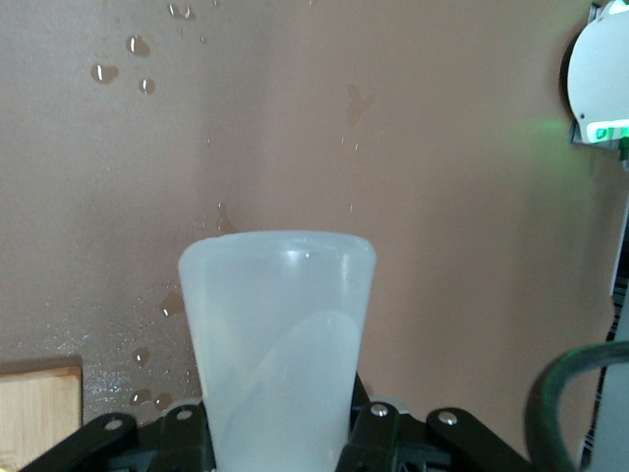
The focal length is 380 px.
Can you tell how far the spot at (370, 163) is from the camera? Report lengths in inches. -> 16.0 in.
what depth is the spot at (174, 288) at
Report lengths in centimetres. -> 33.9 cm.
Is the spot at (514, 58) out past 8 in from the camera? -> Yes.
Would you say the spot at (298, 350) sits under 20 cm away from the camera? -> Yes.
